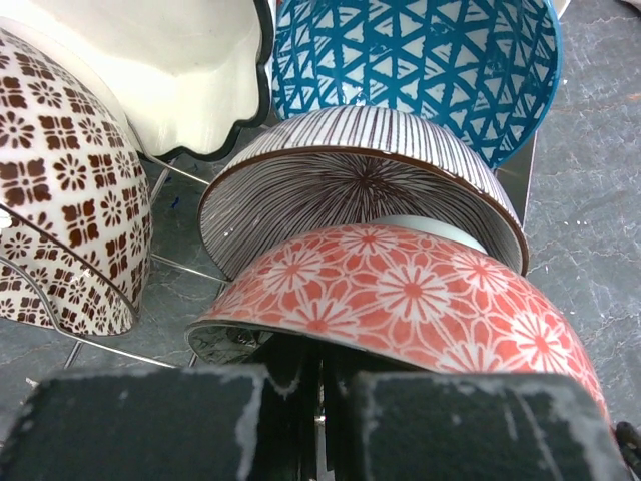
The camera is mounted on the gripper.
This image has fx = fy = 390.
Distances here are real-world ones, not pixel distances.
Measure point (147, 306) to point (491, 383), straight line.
188 mm
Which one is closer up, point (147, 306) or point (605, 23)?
point (147, 306)
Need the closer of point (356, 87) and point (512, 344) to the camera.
point (512, 344)
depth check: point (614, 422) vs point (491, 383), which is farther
point (614, 422)
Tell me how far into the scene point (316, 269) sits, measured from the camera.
89 mm
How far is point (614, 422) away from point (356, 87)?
286 mm
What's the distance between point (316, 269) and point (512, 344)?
43 mm
